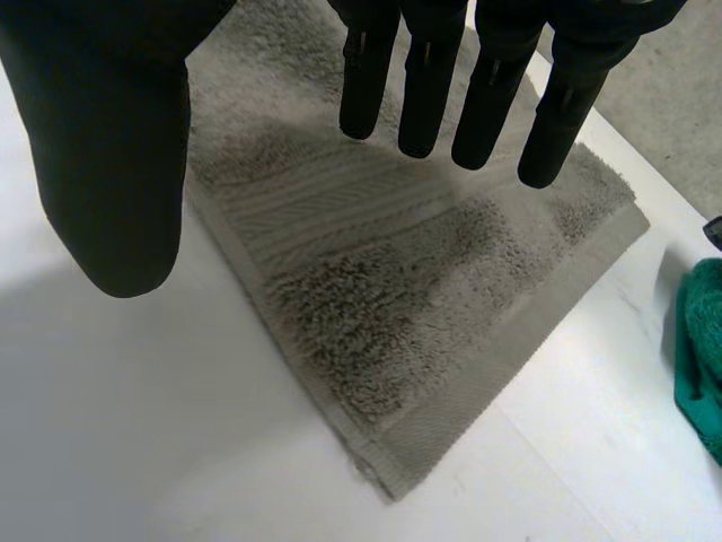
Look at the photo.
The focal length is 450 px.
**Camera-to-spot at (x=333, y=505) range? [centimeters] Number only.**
11.0

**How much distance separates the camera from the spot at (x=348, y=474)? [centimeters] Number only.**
11.7

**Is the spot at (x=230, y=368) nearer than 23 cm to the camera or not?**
yes

